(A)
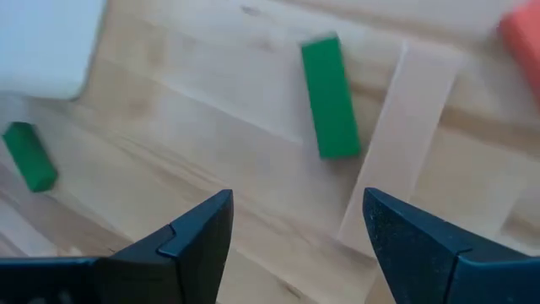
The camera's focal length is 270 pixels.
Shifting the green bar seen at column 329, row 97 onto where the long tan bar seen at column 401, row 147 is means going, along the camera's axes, 0.038 meters to the right, 0.031 meters down and 0.015 meters back.
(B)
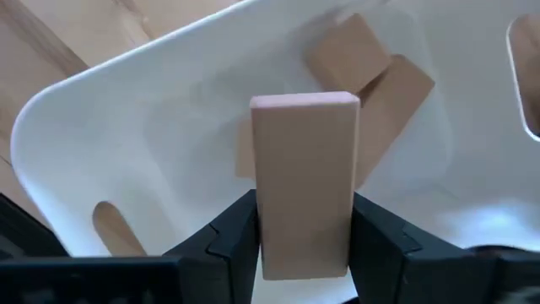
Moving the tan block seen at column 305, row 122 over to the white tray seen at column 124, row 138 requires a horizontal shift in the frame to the left.
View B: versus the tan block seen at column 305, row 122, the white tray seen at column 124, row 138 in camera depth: farther
